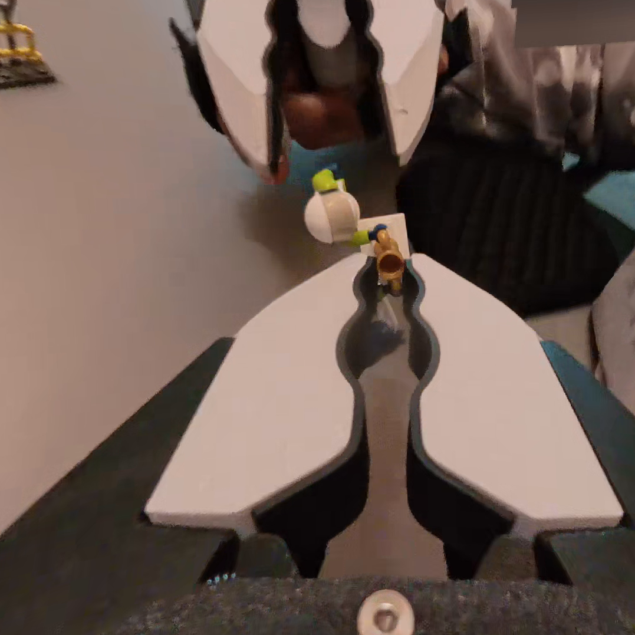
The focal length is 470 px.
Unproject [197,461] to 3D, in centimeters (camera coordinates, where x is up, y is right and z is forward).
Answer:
(-2.1, -1.7, 7.4)

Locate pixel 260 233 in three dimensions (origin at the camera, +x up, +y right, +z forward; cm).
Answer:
(4.6, -2.8, 26.1)

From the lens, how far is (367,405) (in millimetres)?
236

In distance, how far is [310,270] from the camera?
0.26m

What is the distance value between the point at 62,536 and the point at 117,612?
0.01 m

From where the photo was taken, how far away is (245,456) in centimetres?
7.4

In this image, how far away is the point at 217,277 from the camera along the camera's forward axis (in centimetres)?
24.1

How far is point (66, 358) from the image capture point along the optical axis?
0.20 metres

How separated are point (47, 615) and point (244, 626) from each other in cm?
2.3

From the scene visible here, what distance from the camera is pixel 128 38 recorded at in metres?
0.29

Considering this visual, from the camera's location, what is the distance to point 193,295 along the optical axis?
0.23 meters

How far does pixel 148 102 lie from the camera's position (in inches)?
10.83

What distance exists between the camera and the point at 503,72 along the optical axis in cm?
29.7

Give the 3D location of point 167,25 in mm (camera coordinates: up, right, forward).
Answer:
(185, -91, 309)
